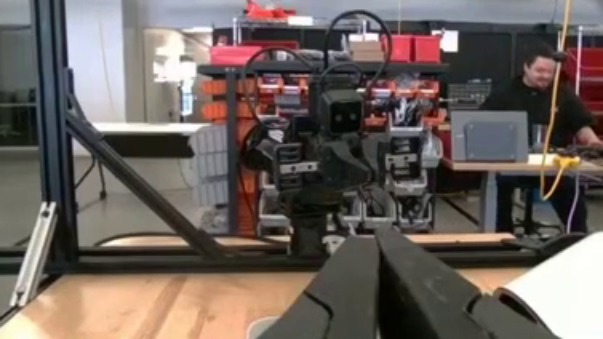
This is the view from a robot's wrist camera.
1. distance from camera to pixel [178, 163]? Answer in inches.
Estimated at 163.1 in.
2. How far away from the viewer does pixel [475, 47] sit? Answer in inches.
Pixel [475, 47] sits about 158.2 in away.
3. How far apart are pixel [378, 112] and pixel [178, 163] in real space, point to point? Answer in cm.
Around 223.3 cm, point to point.
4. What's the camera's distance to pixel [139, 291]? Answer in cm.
It's about 70.4 cm away.
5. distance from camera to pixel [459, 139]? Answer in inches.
Approximately 92.3 in.
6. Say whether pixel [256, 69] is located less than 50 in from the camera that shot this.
No
